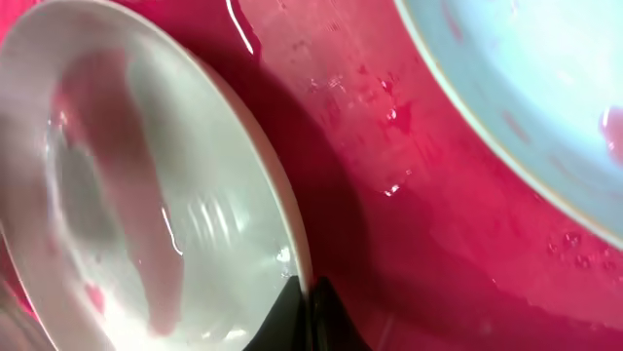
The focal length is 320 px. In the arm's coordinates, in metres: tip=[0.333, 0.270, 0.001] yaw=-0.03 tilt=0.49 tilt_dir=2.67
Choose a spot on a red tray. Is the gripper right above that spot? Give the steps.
Red tray: at (390, 185)
Where the gripper would land: (320, 275)
Error right in the picture: about 0.020 m
Error up in the picture: about 0.033 m
Picture right, in the arm's axes = (cos(yaw), sin(yaw)) = (cos(-0.03), sin(-0.03)) = (1.000, -0.030)
Picture up, in the arm's axes = (-sin(yaw), cos(yaw)) = (0.030, 1.000)
Move = error right * picture right + error up * picture up = 0.020 * (1.000, -0.030) + 0.033 * (0.030, 1.000) = (0.021, 0.032) m
New position = tip + move = (0.333, 0.270) + (0.021, 0.032) = (0.354, 0.302) m
Distance to move = sqrt(0.021^2 + 0.032^2) = 0.038 m
Lined up (within 0.02 m)? 0.038 >= 0.02, so no
